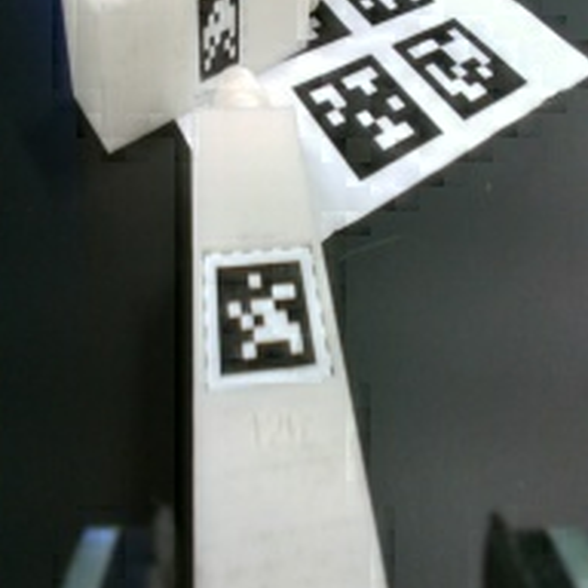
| the point at (197, 194) distance from viewpoint | 119 millimetres |
| the point at (87, 252) distance from viewpoint | 154 millimetres |
| the point at (124, 35) distance from viewpoint | 169 millimetres |
| the point at (583, 491) distance from viewpoint | 128 millimetres |
| the point at (537, 421) distance from viewpoint | 138 millimetres |
